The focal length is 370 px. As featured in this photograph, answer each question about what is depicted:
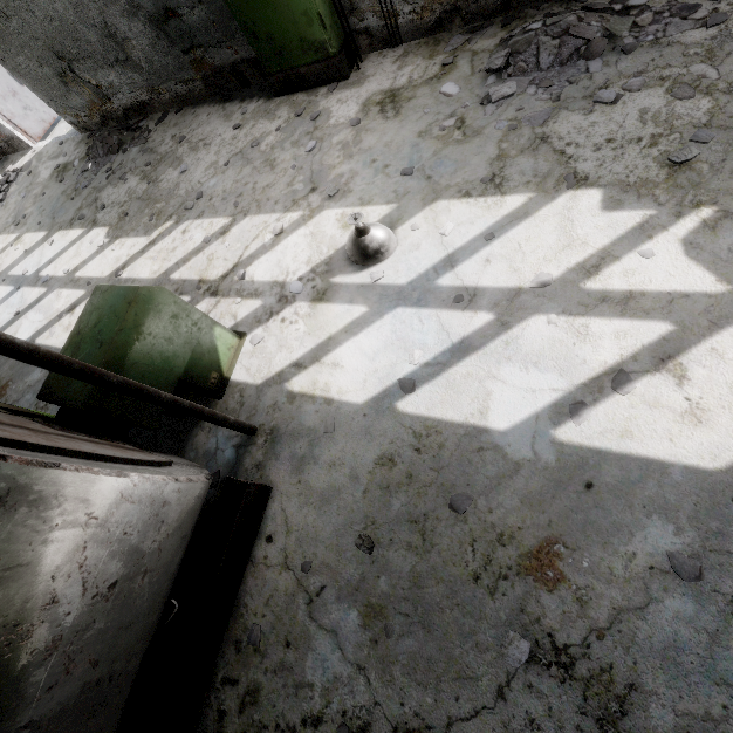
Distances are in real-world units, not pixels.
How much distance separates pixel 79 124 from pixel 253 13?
21.7ft

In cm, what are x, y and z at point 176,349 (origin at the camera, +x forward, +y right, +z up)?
(378, -192, 17)

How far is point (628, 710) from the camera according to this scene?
220cm

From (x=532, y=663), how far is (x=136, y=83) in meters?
10.7

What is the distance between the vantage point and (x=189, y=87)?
7.20m

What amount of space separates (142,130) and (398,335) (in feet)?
26.6

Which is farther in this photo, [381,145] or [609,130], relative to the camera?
[381,145]

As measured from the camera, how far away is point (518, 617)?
2.55 metres

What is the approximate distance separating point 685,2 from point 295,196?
15.3 ft

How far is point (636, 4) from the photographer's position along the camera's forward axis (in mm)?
4107

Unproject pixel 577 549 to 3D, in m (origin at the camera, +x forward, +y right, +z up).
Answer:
(2.56, 1.44, -1.25)

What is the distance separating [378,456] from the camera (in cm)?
334

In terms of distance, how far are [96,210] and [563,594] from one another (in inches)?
372

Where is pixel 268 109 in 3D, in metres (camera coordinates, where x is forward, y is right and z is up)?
(6.30, -1.64, 4.32)

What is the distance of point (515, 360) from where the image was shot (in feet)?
10.5

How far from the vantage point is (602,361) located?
2937mm

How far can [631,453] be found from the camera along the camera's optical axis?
2.65m

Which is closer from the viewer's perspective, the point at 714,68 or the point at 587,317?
the point at 587,317

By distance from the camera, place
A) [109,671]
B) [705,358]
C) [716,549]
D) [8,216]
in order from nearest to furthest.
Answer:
[109,671], [716,549], [705,358], [8,216]

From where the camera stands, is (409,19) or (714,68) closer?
(714,68)

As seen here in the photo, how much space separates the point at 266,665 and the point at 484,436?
8.46 feet

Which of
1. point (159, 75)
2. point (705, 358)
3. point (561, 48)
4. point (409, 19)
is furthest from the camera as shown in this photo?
point (159, 75)

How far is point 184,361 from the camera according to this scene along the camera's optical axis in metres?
3.89
